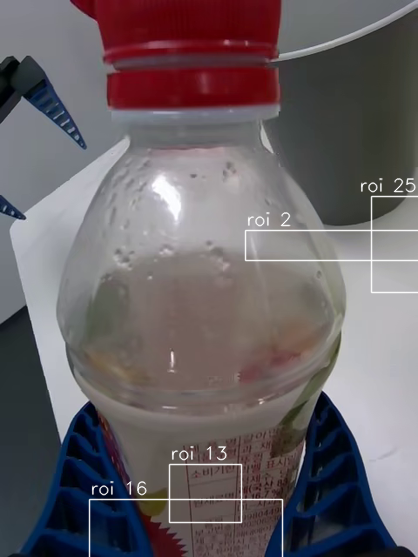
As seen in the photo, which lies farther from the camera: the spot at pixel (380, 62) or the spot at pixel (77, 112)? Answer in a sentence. Between the spot at pixel (380, 62) and the spot at pixel (77, 112), the one lying at greater depth is the spot at pixel (77, 112).
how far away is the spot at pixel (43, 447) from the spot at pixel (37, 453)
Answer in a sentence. Between the spot at pixel (37, 453) and the spot at pixel (43, 447), the distance is 29 mm.
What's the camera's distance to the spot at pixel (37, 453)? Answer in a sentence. Judging by eye, the spot at pixel (37, 453) is 1317 mm from the camera.
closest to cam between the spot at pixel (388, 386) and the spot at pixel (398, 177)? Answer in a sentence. From the camera's viewpoint, the closer of the spot at pixel (388, 386) and the spot at pixel (398, 177) is the spot at pixel (388, 386).
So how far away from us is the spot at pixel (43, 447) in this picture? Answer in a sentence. The estimated depth of the spot at pixel (43, 447) from the camera is 1327 mm.
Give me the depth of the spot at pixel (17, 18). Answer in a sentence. Along the camera's viewing axis, the spot at pixel (17, 18) is 1155 mm out.
